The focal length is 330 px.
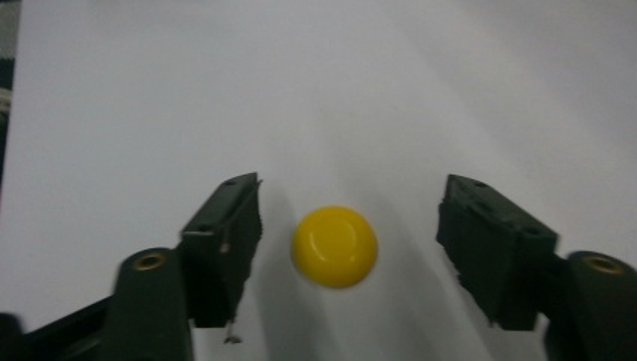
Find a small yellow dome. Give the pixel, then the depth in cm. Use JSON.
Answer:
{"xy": [335, 245], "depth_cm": 11.0}

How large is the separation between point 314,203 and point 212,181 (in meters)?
0.04

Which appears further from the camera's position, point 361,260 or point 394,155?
point 394,155

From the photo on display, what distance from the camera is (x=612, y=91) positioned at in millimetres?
157

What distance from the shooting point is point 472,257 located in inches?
3.14

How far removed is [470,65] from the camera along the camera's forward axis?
0.542 feet

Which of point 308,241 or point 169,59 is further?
point 169,59

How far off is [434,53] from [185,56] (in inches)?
5.10

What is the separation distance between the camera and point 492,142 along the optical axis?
14.0cm

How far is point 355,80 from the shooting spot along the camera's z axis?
0.521 ft

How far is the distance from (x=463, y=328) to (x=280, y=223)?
70 mm

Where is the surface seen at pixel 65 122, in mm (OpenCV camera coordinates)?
(-113, -26, 145)

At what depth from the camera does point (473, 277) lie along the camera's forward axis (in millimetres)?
79

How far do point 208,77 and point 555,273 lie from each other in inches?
6.09

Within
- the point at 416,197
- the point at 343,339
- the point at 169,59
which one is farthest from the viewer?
the point at 169,59

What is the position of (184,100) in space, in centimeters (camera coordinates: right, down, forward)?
(-6.2, -3.8, 15.2)

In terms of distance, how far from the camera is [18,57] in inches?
6.55

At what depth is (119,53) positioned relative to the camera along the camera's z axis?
0.17 meters
